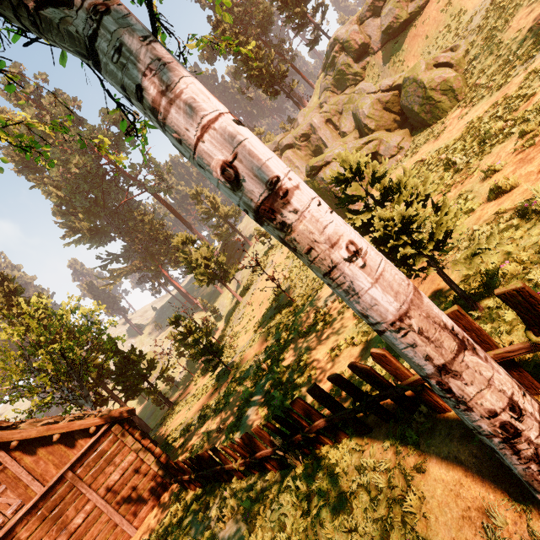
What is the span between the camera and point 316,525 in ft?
14.3

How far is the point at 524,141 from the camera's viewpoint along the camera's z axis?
7953 mm

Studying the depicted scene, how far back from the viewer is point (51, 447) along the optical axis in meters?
10.5

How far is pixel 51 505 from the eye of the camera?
972cm

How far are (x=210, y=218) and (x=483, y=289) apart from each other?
52.8 metres

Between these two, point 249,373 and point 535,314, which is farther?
point 249,373

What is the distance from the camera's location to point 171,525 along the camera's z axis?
8.66 m

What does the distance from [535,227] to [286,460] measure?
283 inches

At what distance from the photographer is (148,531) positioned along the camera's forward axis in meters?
9.70

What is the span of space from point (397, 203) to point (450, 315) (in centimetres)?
202

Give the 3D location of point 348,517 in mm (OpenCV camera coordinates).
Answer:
(1144, 3590, 3914)

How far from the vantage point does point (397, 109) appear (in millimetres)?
20328

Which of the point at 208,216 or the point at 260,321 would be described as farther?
the point at 208,216

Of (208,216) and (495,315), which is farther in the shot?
(208,216)

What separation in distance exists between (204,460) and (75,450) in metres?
6.65

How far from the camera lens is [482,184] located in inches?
328

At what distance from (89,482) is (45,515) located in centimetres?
140

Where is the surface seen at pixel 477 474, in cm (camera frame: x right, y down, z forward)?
(235, 232, 306)

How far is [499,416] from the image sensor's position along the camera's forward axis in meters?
2.28

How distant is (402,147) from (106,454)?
23.8 m

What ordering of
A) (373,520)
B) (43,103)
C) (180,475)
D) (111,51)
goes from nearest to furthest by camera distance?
(111,51)
(373,520)
(180,475)
(43,103)

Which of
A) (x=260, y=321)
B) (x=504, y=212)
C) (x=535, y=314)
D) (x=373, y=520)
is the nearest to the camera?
(x=535, y=314)

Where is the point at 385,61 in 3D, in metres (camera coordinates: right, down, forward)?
(10.75, -19.49, 25.20)
